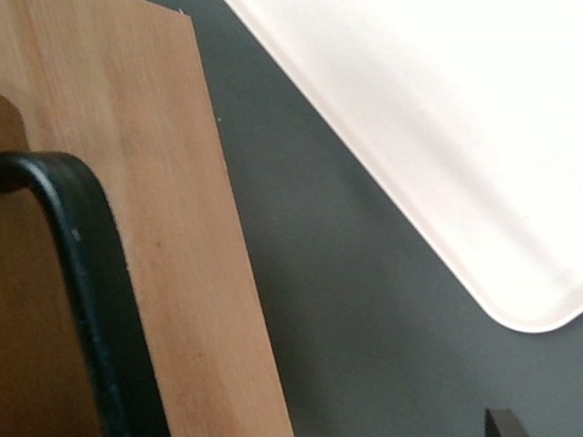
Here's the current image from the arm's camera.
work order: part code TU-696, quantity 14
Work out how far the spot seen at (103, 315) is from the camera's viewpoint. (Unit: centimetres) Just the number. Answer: 11.3
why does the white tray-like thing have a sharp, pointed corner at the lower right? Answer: it doesn't, that corner is rounded.
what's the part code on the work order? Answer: TU-696
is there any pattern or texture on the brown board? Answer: yes, it has a wood grain running along it.
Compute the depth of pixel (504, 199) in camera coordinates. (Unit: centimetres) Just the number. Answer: 33.2
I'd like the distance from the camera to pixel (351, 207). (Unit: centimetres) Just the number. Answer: 38.5
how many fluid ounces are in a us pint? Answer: 16 fluid ounces
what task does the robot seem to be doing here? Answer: can't tell from this view
